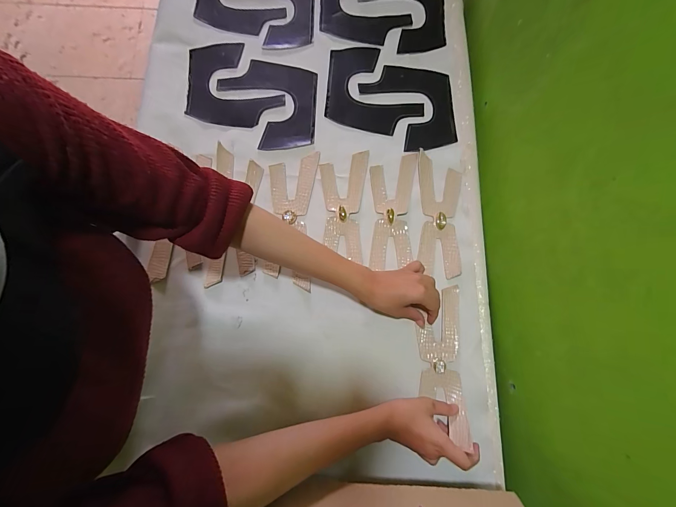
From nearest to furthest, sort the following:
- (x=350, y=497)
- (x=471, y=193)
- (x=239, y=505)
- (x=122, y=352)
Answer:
(x=122, y=352) < (x=239, y=505) < (x=350, y=497) < (x=471, y=193)

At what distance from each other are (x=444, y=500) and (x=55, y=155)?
1.621 feet

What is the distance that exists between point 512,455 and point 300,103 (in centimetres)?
69.4

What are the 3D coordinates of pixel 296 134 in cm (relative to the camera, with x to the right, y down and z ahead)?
(-7.5, -21.4, 54.7)

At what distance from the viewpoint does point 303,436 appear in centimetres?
36.2

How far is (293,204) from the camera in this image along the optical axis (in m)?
0.518

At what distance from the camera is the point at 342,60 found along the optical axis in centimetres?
59.4

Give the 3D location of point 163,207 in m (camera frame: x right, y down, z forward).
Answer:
(-0.166, -0.044, 0.289)

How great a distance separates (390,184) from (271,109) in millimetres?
260

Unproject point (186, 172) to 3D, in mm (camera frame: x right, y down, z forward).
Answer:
(-151, -81, 304)

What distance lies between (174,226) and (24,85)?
5.99 inches

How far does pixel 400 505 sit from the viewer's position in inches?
13.69

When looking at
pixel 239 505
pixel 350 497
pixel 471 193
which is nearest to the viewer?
pixel 239 505

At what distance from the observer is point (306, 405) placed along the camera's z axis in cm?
44.1

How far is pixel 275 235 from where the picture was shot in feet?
1.274

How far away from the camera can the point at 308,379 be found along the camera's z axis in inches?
17.74

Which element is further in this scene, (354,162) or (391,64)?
(391,64)

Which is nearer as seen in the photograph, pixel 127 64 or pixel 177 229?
pixel 177 229

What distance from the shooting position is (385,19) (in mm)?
613

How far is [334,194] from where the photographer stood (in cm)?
52.3

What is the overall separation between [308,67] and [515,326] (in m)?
0.595

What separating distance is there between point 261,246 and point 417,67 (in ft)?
1.584
